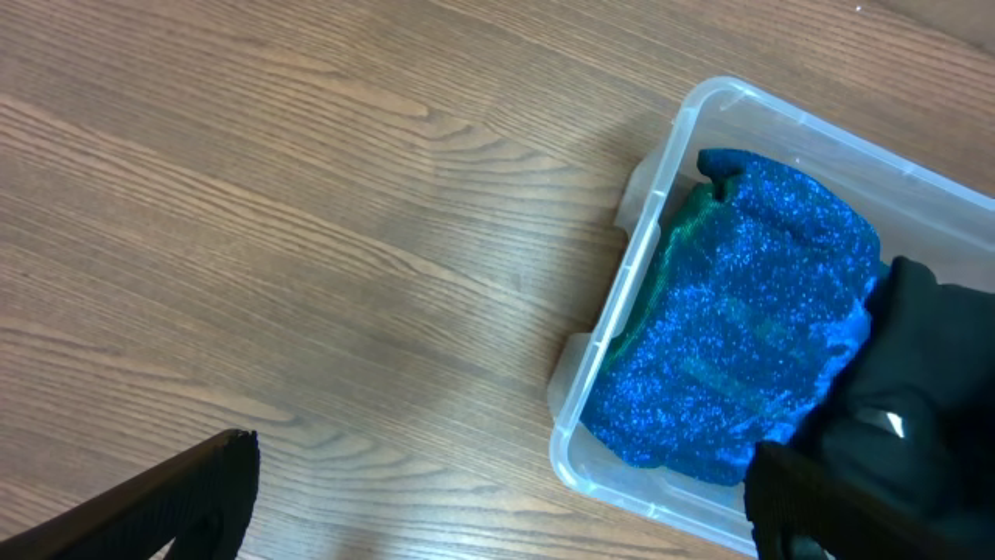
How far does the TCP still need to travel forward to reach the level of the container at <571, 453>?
17 cm.
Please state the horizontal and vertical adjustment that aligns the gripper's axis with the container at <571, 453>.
5 cm right, 16 cm down.
